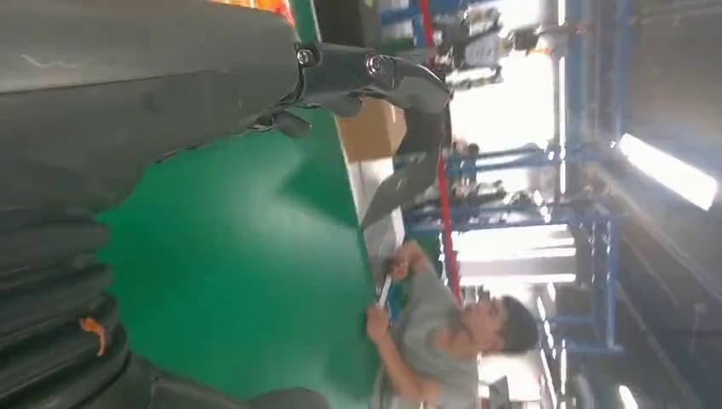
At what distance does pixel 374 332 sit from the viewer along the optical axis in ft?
2.93

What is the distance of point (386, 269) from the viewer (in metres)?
1.15

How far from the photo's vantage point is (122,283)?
304 millimetres

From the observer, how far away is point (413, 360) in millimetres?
988

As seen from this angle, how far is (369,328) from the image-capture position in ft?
2.93
